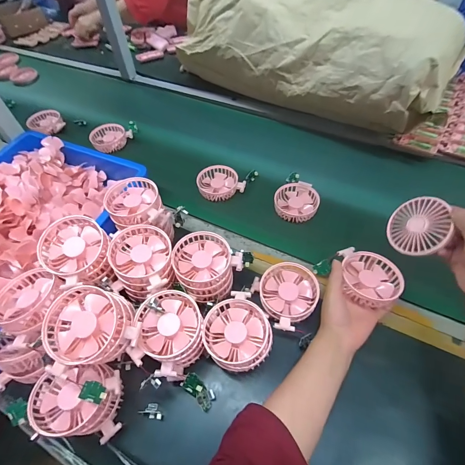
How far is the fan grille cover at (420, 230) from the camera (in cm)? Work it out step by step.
Opposite edges: (386, 227), (454, 228)
Actual size ≈ 10.1 cm
Size in pixels = sqrt((454 - 386)^2 + (228 - 227)^2) = 68 px
Focal length ≈ 290 px
Distance = focal length * actual size / size in pixels = 290 * 10.1 / 68 = 43.1 cm
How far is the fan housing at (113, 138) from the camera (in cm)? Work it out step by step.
Opposite edges: (88, 137), (133, 137)
Actual size ≈ 11.9 cm
Size in pixels = 133 - 88 = 45 px
Distance = focal length * actual size / size in pixels = 290 * 11.9 / 45 = 76.7 cm
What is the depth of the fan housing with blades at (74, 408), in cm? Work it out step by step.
Opposite edges: (27, 403), (120, 403)
Actual size ≈ 12.7 cm
Size in pixels = 120 - 27 = 93 px
Distance = focal length * actual size / size in pixels = 290 * 12.7 / 93 = 39.6 cm
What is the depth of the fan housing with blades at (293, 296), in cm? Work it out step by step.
Opposite edges: (289, 262), (289, 330)
Actual size ≈ 10.9 cm
Size in pixels = 330 - 262 = 68 px
Distance = focal length * actual size / size in pixels = 290 * 10.9 / 68 = 46.5 cm
